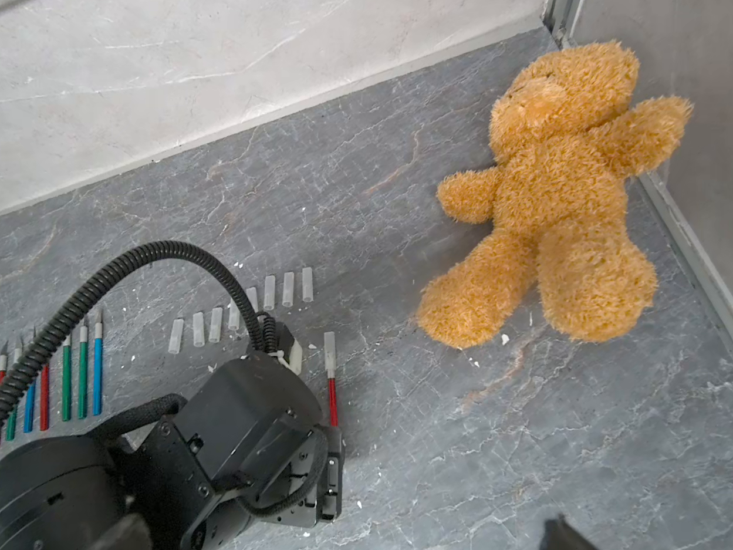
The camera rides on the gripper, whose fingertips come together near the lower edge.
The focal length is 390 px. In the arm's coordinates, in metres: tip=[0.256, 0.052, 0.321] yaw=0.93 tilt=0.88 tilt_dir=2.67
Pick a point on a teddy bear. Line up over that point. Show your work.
Teddy bear: pixel (571, 142)
Going straight down, the gripper lands at: (416, 503)
Offset right in the picture: about 0.165 m
Offset up in the picture: about 0.290 m
Picture right, in the arm's axes = (cos(yaw), sin(yaw)) = (cos(0.93), sin(0.93)) = (0.598, 0.802)
Picture up, in the arm's axes = (-sin(yaw), cos(yaw)) = (-0.802, 0.598)
Move = offset right * picture right + offset up * picture up = 0.165 * (0.598, 0.802) + 0.290 * (-0.802, 0.598) = (-0.134, 0.306) m
Goal = tip + move = (0.256, 0.052) + (-0.134, 0.306) = (0.122, 0.358) m
Length of the move = sqrt((-0.134)^2 + 0.306^2) = 0.334 m
Lined up already (within 0.02 m)? 0.334 >= 0.02, so no
